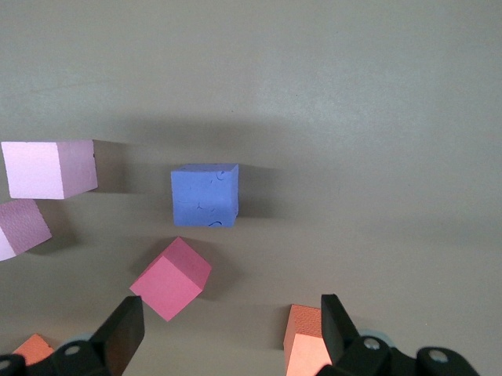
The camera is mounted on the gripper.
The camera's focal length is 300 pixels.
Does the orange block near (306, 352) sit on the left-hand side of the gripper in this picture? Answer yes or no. no
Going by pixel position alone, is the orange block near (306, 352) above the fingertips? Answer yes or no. No.
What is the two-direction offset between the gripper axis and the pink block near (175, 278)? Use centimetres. To center the pink block near (175, 278) on the tool axis, the gripper moves 7.2 centimetres left and 5.7 centimetres down.
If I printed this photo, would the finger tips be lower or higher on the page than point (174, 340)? In the photo, the finger tips appear higher than point (174, 340).
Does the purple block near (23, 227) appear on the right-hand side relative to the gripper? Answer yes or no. no
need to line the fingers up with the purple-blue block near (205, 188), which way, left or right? Looks like left.
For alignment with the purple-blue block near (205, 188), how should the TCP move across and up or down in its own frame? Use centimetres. The gripper should go 3.6 centimetres left and 4.4 centimetres up.
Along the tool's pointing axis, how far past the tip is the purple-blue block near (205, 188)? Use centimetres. 15.1 centimetres.
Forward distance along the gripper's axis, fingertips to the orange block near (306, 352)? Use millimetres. Around 163 millimetres to go.
